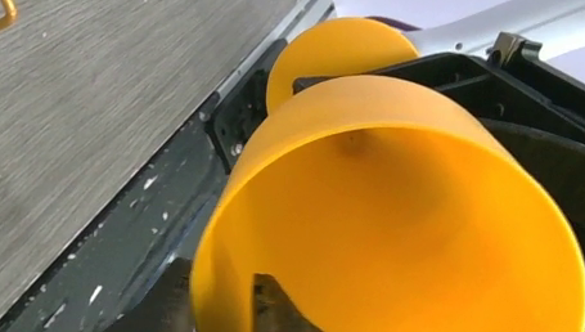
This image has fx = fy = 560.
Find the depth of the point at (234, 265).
Close to 135 mm.
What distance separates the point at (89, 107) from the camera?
Around 349 mm.
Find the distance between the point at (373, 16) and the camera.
Around 799 mm.
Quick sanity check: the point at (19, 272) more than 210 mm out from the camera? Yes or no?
Yes
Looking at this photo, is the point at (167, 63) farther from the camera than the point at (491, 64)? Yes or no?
Yes
